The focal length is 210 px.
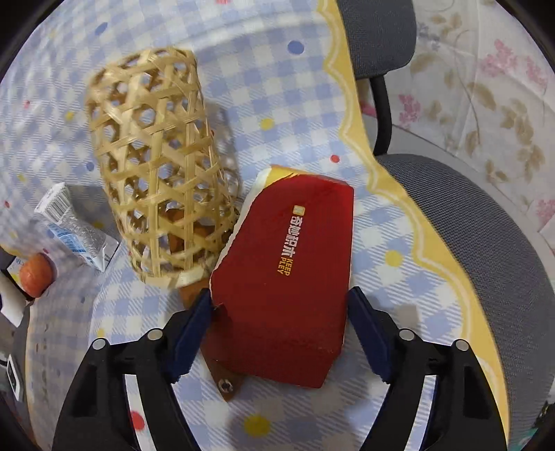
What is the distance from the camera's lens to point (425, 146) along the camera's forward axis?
0.974 ft

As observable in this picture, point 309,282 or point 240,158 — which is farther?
point 240,158

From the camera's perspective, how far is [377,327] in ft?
0.249

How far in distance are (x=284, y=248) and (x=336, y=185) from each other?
0.245 ft

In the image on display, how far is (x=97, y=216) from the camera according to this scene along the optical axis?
196 mm

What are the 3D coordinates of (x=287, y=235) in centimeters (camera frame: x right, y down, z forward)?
(0.5, 0.0, 13.8)

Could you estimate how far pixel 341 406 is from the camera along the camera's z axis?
0.269 feet

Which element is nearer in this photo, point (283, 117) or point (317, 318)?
point (317, 318)

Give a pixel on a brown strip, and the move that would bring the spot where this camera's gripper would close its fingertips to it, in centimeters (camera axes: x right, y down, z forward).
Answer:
[222, 373], offset (-3.4, 4.2, -2.9)

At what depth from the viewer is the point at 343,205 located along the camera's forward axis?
155 millimetres

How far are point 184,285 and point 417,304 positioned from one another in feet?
0.476

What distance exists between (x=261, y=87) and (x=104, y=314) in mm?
241

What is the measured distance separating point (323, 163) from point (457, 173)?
150 millimetres

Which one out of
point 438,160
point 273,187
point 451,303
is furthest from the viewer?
point 438,160

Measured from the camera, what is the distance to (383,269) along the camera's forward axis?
126 millimetres

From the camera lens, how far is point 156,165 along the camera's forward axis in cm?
8.9

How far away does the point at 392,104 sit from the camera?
29.9cm

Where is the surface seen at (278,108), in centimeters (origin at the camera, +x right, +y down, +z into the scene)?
(-0.2, -12.0, 17.5)
